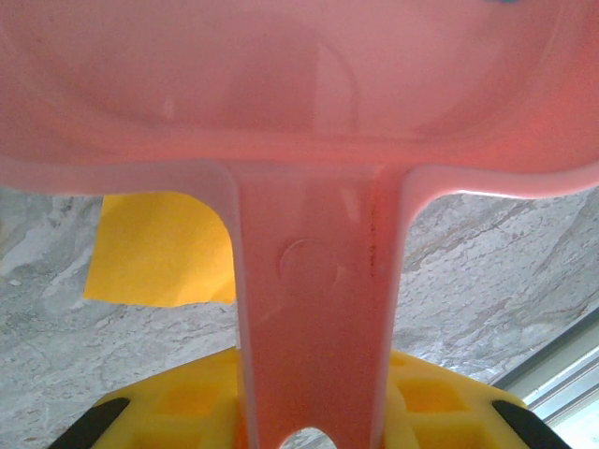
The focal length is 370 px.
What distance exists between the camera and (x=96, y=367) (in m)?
0.143

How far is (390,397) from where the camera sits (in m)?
0.063

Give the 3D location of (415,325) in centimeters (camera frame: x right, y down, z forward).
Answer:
(5.1, 4.6, 16.7)

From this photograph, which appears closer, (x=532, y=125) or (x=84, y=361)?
(x=532, y=125)

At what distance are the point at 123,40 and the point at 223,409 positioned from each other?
80 mm

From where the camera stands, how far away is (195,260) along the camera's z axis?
0.123 meters

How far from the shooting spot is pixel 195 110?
88 mm

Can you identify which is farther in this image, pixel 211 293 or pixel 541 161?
pixel 211 293

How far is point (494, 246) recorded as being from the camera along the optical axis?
0.491 ft

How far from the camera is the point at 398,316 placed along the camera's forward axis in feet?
0.529

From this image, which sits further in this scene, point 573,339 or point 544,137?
point 573,339

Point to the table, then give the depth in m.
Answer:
(487, 271), 0.157 m

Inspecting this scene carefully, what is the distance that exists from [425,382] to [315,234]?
0.038m

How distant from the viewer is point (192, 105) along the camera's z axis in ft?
0.289

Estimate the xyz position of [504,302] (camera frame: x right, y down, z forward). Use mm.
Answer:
(94, 36, 171)

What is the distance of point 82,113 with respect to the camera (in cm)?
8.2

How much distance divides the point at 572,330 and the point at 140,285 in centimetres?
23.9

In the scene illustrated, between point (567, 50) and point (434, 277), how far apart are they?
0.304 feet
